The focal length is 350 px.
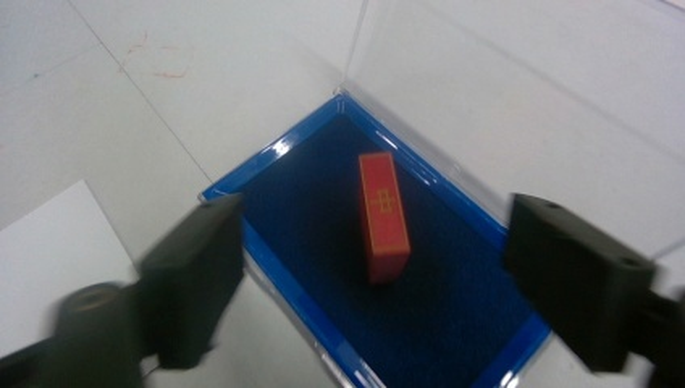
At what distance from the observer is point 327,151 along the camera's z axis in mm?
160

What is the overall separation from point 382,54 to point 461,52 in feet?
0.15

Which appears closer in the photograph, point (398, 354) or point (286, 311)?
point (398, 354)

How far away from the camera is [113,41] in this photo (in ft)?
0.73

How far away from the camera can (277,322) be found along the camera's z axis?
143 millimetres

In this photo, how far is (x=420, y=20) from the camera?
216 mm

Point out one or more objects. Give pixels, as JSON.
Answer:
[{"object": "clear lid", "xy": [517, 97]}]

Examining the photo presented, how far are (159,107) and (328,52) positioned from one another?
102 mm

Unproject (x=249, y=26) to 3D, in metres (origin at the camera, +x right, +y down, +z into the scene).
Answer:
(-0.059, -0.106, 0.222)

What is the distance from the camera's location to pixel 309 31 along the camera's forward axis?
21.8cm

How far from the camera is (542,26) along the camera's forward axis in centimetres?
20.8

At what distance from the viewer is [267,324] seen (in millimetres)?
143

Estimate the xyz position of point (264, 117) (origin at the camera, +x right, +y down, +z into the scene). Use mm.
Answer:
(-42, -41, 190)

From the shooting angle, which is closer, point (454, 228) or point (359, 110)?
point (454, 228)

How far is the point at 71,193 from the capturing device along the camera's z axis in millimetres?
175

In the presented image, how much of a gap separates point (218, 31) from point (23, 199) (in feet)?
0.47

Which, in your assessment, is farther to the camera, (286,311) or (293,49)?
(293,49)

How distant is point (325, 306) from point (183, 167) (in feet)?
0.34
